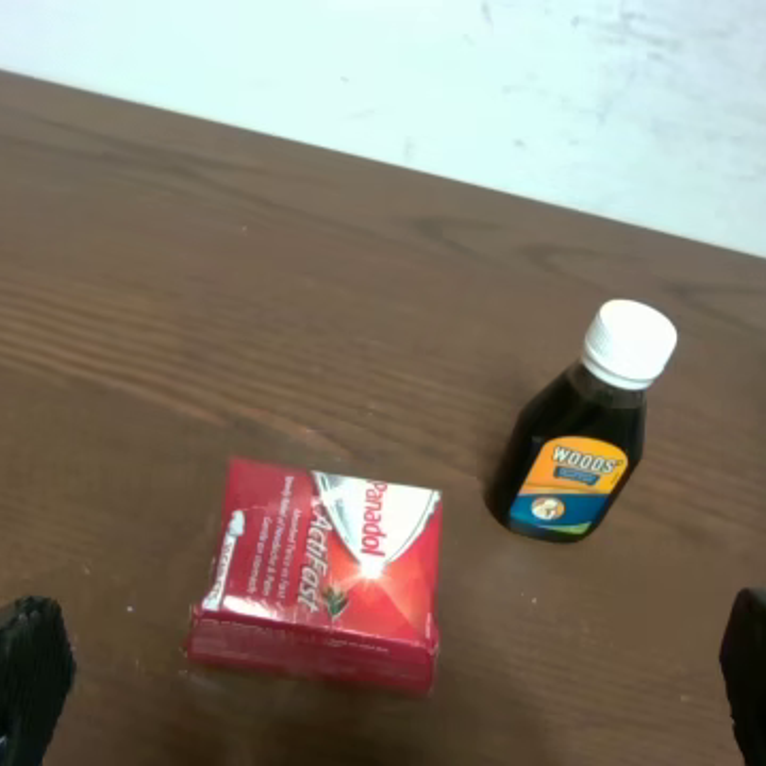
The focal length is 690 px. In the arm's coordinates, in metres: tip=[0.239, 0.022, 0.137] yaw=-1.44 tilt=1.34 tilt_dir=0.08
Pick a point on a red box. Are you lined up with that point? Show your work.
Red box: pixel (322, 575)
Where the gripper would land, going straight down: below the image
Offset right in the image ≈ 0.005 m
Offset up in the image ≈ 0.090 m
Image right, in the arm's axes = (cos(yaw), sin(yaw)) = (cos(-1.44), sin(-1.44)) = (0.130, -0.991)
Image up, in the arm's axes = (-sin(yaw), cos(yaw)) = (0.991, 0.130)
Move = offset right × image right + offset up × image up = 0.005 × (0.130, -0.991) + 0.090 × (0.991, 0.130) = (0.090, 0.007) m
New position = tip + move = (0.239, 0.022) + (0.090, 0.007) = (0.329, 0.029) m
Distance to move = √(0.090² + 0.007²) = 0.090 m
Lined up (within 0.02 m)? 0.090 ≥ 0.02, so no
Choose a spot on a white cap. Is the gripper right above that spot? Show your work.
White cap: pixel (630, 341)
Where the gripper would land, going straight down: below the image
Offset right in the image ≈ 0.102 m
Offset up in the image ≈ 0.151 m
Image right, in the arm's axes = (cos(yaw), sin(yaw)) = (cos(-1.44), sin(-1.44)) = (0.130, -0.991)
Image up, in the arm's axes = (-sin(yaw), cos(yaw)) = (0.991, 0.130)
Move = offset right × image right + offset up × image up = 0.102 × (0.130, -0.991) + 0.151 × (0.991, 0.130) = (0.163, -0.081) m
New position = tip + move = (0.239, 0.022) + (0.163, -0.081) = (0.402, -0.059) m
Distance to move = √(0.163² + (-0.081)²) = 0.182 m
Lined up (within 0.02 m)? 0.182 ≥ 0.02, so no
